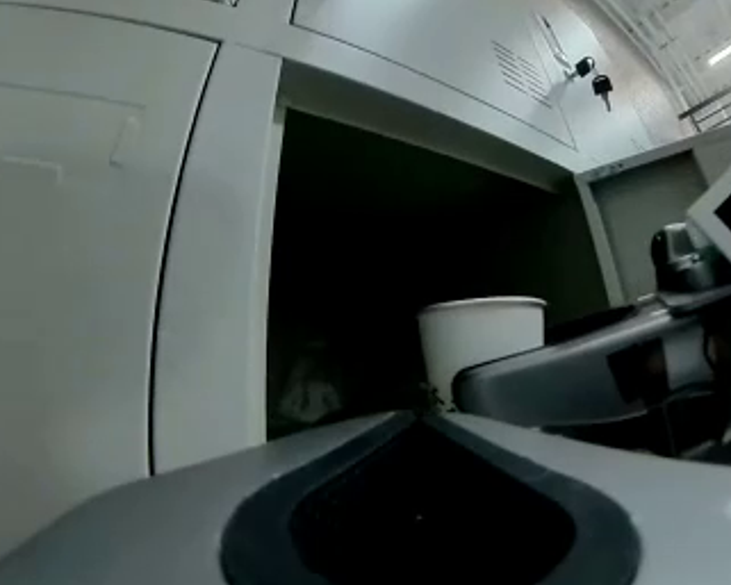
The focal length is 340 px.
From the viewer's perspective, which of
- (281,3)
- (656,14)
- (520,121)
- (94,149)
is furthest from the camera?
(656,14)

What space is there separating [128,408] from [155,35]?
0.150m

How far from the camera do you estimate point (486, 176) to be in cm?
24.2

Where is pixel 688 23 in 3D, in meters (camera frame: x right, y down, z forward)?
(4.867, -3.960, 2.871)

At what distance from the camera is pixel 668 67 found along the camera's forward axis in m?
3.547

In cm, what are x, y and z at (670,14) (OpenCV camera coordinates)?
(451.0, -404.4, 290.4)

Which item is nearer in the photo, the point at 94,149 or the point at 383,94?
the point at 94,149

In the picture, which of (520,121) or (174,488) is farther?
(520,121)

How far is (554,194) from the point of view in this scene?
0.264 metres

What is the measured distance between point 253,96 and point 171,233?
0.072 metres

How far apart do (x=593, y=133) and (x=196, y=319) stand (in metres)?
0.403

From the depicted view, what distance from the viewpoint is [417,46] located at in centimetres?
19.6

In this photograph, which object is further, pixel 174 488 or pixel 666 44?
pixel 666 44

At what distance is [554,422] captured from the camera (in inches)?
4.59

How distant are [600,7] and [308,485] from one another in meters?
5.197

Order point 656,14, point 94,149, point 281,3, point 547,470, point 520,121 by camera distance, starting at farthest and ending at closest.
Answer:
point 656,14 > point 520,121 > point 281,3 > point 94,149 > point 547,470

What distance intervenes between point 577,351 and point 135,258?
0.154 m

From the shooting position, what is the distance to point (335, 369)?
517 millimetres

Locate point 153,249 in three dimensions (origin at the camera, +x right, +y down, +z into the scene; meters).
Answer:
(-0.071, -0.013, 0.106)

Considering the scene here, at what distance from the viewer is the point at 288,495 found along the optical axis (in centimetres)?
6.6

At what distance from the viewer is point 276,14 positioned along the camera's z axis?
14.9cm

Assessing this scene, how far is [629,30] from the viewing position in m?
3.161

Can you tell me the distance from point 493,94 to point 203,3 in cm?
20.4
